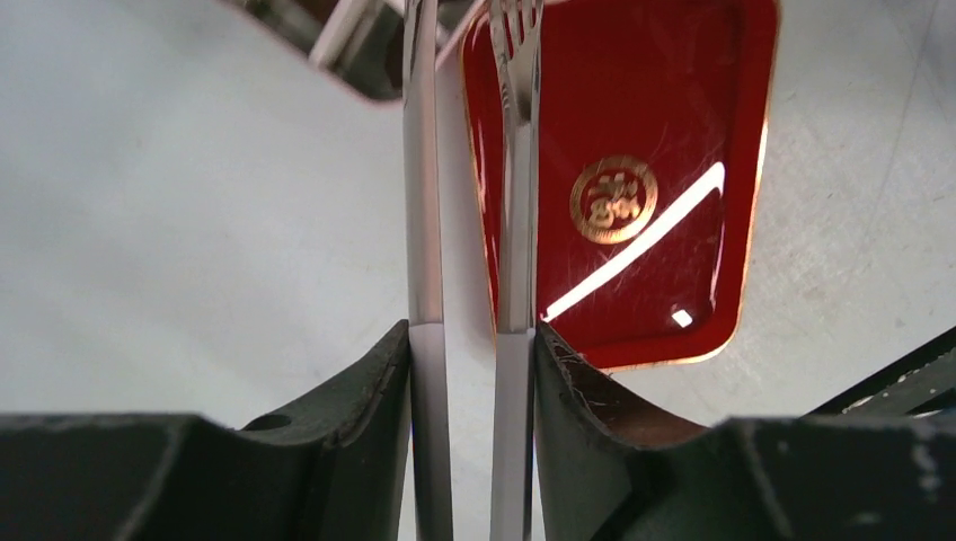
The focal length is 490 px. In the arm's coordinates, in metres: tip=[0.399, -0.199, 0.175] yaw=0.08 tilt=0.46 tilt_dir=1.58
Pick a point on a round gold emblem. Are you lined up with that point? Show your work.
Round gold emblem: pixel (616, 185)
Spot straight below the gripper: (466, 191)
Error right in the image ≈ 0.093 m
Error up in the image ≈ 0.004 m
Image right, in the arm's axes = (cos(yaw), sin(yaw)) = (cos(0.08), sin(0.08)) = (0.997, 0.080)
Image up, in the arm's axes = (-sin(yaw), cos(yaw)) = (-0.080, 0.997)
Move = error right × image right + error up × image up = 0.093 × (0.997, 0.080) + 0.004 × (-0.080, 0.997) = (0.092, 0.011) m
Goal = tip + move = (0.399, -0.199) + (0.092, 0.011) = (0.491, -0.188) m
Distance to move = √(0.092² + 0.011²) = 0.093 m
Lined up (within 0.02 m)? 0.093 ≥ 0.02, so no
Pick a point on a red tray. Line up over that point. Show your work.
Red tray: pixel (658, 64)
Spot straight below the gripper: (466, 191)
Error right in the image ≈ 0.109 m
Error up in the image ≈ 0.074 m
Image right, in the arm's axes = (cos(yaw), sin(yaw)) = (cos(0.08), sin(0.08)) = (0.997, 0.080)
Image up, in the arm's axes = (-sin(yaw), cos(yaw)) = (-0.080, 0.997)
Move = error right × image right + error up × image up = 0.109 × (0.997, 0.080) + 0.074 × (-0.080, 0.997) = (0.103, 0.082) m
Goal = tip + move = (0.399, -0.199) + (0.103, 0.082) = (0.502, -0.117) m
Distance to move = √(0.103² + 0.082²) = 0.132 m
Lined up already (within 0.02 m)? 0.132 ≥ 0.02, so no
